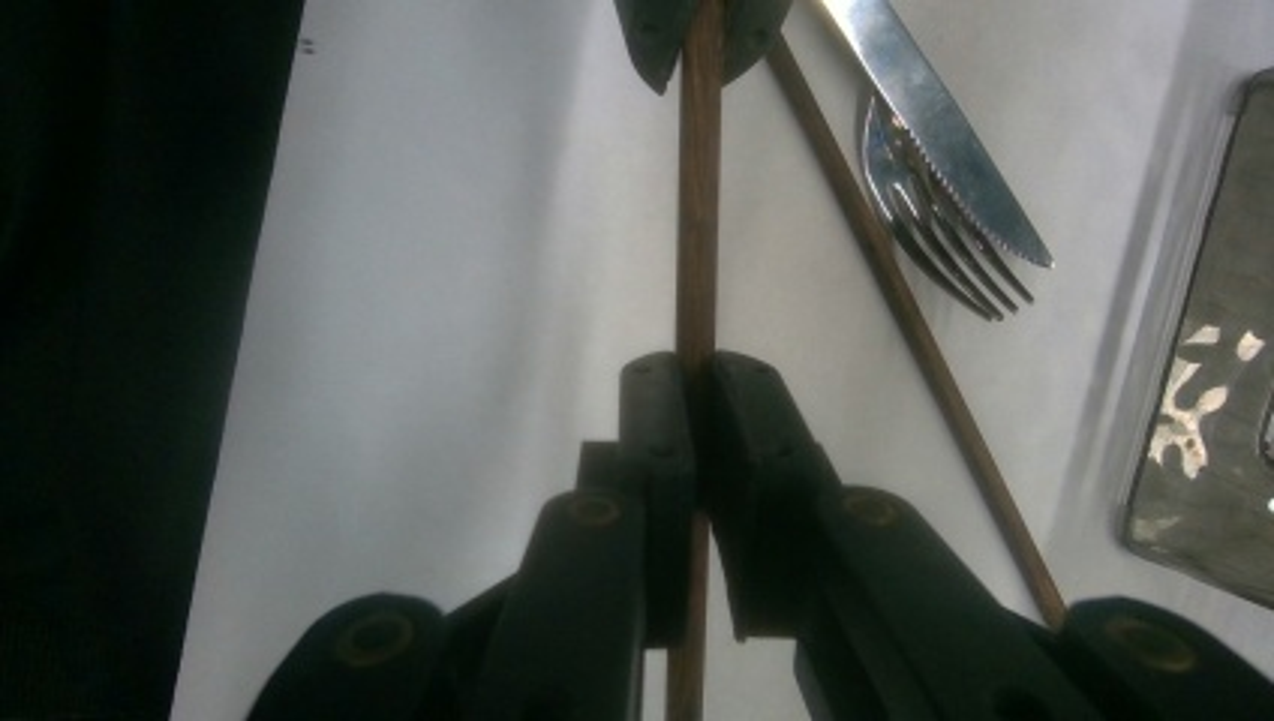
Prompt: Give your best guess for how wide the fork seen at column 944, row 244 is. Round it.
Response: 2 cm

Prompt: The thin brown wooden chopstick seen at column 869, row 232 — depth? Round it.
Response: 17 cm

